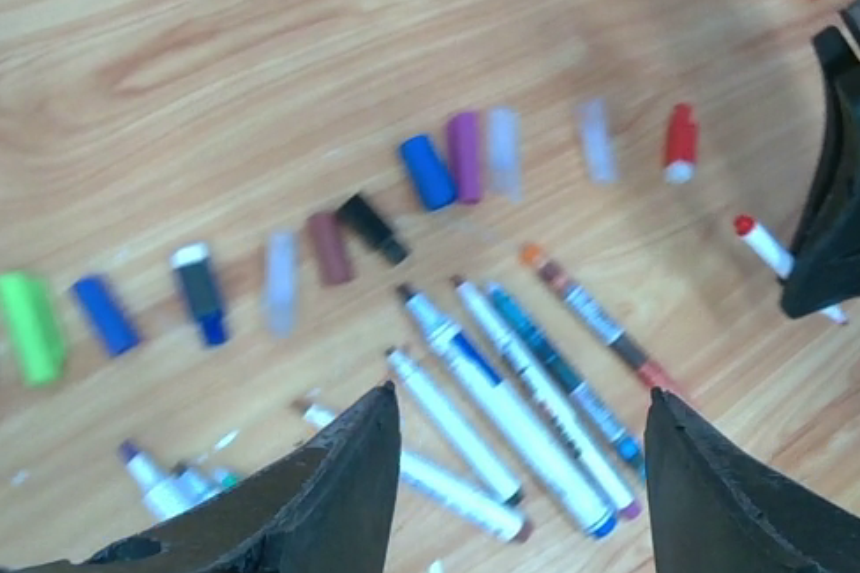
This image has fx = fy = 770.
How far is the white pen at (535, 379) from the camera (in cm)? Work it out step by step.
True size ≈ 13.1 cm
Edges: (459, 277), (635, 515)
Size in pixels = √((635 - 459)² + (515 - 277)²) = 296 px
Depth = focal length · true size / size in pixels = 770 · 13.1 / 296 = 34.1 cm
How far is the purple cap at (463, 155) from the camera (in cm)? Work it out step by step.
True size ≈ 4.1 cm
Edges: (463, 113), (463, 201)
Size in pixels = 201 - 113 = 88 px
Depth = focal length · true size / size in pixels = 770 · 4.1 / 88 = 35.9 cm
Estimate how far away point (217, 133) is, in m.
0.32
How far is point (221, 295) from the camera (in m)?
0.30
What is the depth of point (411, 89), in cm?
34.8
